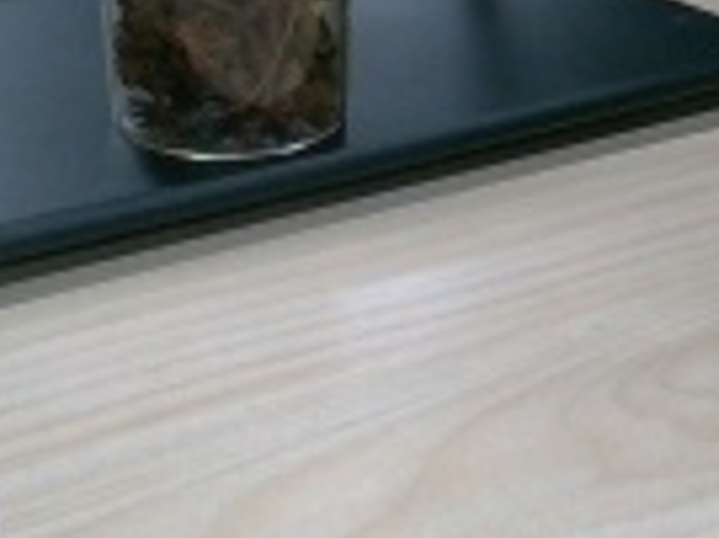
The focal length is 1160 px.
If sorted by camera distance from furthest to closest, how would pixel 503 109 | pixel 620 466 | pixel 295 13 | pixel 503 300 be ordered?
1. pixel 503 109
2. pixel 295 13
3. pixel 503 300
4. pixel 620 466

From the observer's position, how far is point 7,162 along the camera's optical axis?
0.29 metres

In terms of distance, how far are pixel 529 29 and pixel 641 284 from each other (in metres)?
0.15

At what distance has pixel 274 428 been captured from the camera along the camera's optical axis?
21.4 centimetres

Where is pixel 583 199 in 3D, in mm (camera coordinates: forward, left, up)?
(299, -57, 18)

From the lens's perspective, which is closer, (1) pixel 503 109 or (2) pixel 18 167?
(2) pixel 18 167

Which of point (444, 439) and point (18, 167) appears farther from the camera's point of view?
point (18, 167)

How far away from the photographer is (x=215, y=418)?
217mm

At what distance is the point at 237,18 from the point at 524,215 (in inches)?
3.39

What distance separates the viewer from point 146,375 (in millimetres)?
228

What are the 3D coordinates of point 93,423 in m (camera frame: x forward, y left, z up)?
(0.214, 0.049, -0.029)

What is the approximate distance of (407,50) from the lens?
36.9 centimetres

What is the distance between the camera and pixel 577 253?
27.4 centimetres

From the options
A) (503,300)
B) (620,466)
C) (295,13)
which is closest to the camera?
(620,466)

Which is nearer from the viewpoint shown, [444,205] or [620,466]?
[620,466]

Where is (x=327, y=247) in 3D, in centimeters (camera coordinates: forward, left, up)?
(27.5, 0.8, 0.5)

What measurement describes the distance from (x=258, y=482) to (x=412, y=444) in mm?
29

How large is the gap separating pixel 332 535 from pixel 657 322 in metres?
0.10

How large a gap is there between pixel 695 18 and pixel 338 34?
0.16 m

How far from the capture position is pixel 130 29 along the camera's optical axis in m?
0.28

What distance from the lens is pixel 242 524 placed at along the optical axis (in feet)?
0.63

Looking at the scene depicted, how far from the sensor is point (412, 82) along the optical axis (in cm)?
34.4

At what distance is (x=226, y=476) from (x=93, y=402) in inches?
1.38
